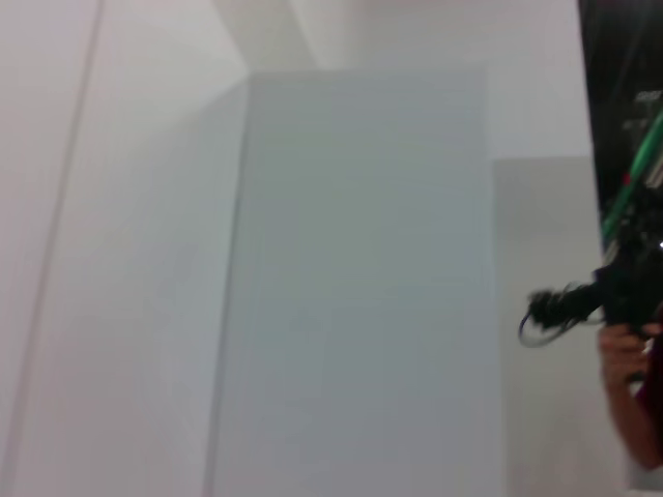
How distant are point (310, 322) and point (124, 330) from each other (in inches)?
12.20

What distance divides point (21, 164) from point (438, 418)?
0.588 m

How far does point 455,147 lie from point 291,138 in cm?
26.6

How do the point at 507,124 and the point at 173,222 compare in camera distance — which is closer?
the point at 173,222

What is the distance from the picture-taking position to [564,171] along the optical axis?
2134mm

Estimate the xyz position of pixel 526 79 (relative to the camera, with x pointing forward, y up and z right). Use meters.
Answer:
(2.271, 0.615, 0.721)

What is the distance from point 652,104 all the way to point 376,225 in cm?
519.5

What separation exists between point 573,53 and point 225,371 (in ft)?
6.345

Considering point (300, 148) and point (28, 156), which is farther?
point (300, 148)

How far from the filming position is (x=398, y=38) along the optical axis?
2.382 m

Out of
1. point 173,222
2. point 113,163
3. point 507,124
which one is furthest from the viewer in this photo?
point 507,124

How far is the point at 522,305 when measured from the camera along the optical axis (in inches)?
79.12

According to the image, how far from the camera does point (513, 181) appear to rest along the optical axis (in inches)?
84.56

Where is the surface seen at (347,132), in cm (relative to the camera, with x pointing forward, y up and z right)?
(103.3, 19.6, 3.8)

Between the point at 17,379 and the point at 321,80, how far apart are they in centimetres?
72.5

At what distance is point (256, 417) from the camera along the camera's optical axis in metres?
0.892

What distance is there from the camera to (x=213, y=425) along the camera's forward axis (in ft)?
2.936

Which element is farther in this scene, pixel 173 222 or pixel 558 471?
pixel 558 471

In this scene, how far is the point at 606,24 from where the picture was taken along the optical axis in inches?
185.89

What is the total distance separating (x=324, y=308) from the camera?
3.055 feet

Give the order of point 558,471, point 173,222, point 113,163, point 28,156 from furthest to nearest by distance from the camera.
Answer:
point 558,471 > point 173,222 > point 113,163 > point 28,156

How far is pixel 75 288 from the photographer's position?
1.980 ft

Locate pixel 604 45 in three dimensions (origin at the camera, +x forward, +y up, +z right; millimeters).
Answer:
(4901, 1589, 2151)
